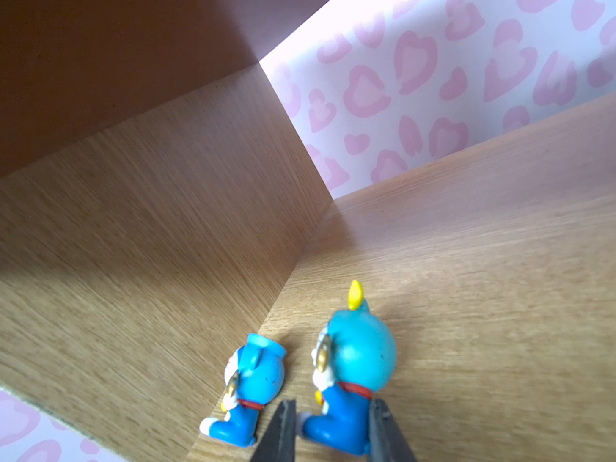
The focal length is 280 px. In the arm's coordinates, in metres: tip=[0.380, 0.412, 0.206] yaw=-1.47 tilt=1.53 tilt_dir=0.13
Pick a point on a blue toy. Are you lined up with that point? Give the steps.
Blue toy: at (359, 351)
Where the gripper would land if it went straight down: (331, 417)
Gap right in the image ≈ 0.015 m
Gap up in the image ≈ 0.016 m
Image right, in the arm's axes = (cos(yaw), sin(yaw)) = (cos(-1.47), sin(-1.47)) = (0.101, -0.995)
Image up, in the arm's axes = (-sin(yaw), cos(yaw)) = (0.995, 0.101)
Move = gap right * image right + gap up * image up = 0.015 * (0.101, -0.995) + 0.016 * (0.995, 0.101) = (0.017, -0.013) m
New position = tip + move = (0.380, 0.412) + (0.017, -0.013) = (0.397, 0.399) m
Length of the move = sqrt(0.017^2 + (-0.013)^2) = 0.021 m
Lined up (within 0.02 m)? 0.021 >= 0.02, so no
